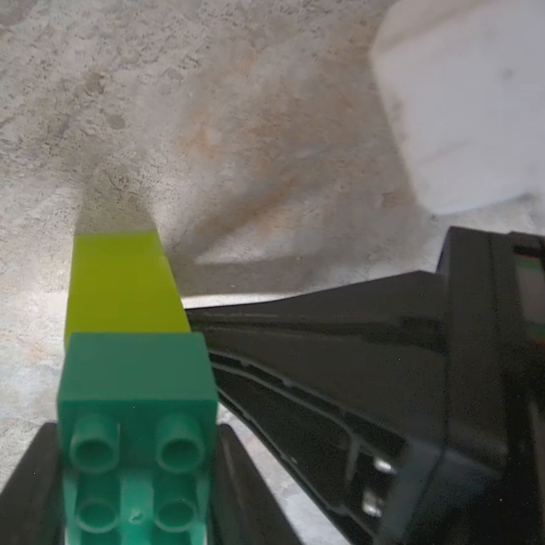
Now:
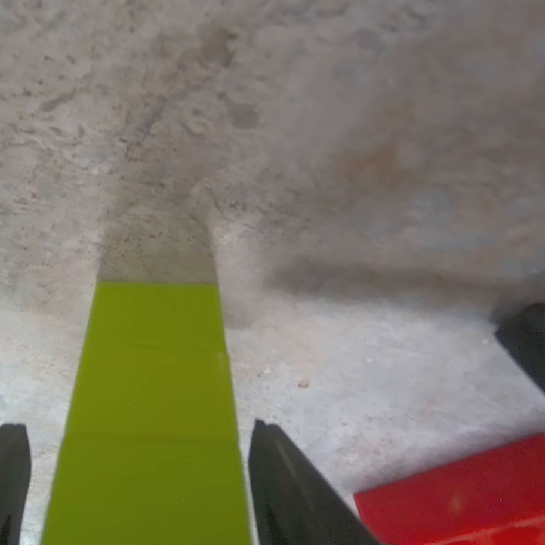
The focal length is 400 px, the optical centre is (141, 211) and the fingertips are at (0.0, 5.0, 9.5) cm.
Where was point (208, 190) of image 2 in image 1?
[103, 171]
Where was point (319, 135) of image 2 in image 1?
[161, 129]
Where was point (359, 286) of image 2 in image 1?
[211, 228]
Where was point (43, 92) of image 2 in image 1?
out of view
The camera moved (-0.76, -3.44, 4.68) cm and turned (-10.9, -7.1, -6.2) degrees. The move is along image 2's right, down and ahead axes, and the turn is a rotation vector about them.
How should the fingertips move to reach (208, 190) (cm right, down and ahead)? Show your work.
In image 1: (103, 171)
Lens distortion: small
Without the rotation = (103, 171) rotated by (10.9, 7.1, 6.2) degrees = (161, 91)
Shift in y = 91 - 190 = -99 px
Pixels from centre = 91 - 211 = -120 px
Depth = (focal length × move down - pixels from centre × move ahead) / shift = (400 × (-3.44) - (-120) × 4.68) / (-99) = (-1376 - (-561.6)) / (-99) = -814.4 / (-99) = 8.2 cm
Right of the camera = (x - centre x) × depth / focal length = (208 - 141) × 8.2 / 400 = 1.4 cm
Down from the camera = (y - centre y) × depth / focal length = (190 - 211) × 8.2 / 400 = -0.4 cm
Offset = (right, down, depth) - fingertips = (1.4, -0.4, 8.2) - (0.0, 5.0, 9.5) = (1.4, -5.4, -1.3) cm
Is that point where the fingertips would close? no
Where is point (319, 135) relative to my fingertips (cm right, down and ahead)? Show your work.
In image 1: (161, 129)
Lens distortion: small
Without the rotation = (161, 129) rotated by (10.9, 7.1, 6.2) degrees = (228, 49)
Shift in x = 228 - 319 = -91 px
Pixels from centre = 228 - 141 = 87 px
Depth = (focal length × move right - pixels from centre × move ahead) / shift = (400 × (-0.76) - 87 × 4.68) / (-91) = (-304 - 407.16) / (-91) = -711.16 / (-91) = 7.8 cm
Right of the camera = (x - centre x) × depth / focal length = (319 - 141) × 7.8 / 400 = 3.5 cm
Down from the camera = (y - centre y) × depth / focal length = (135 - 211) × 7.8 / 400 = -1.5 cm
Offset = (right, down, depth) - fingertips = (3.5, -1.5, 7.8) - (0.0, 5.0, 9.5) = (3.5, -6.5, -1.7) cm
Is that point where the fingertips would close? no
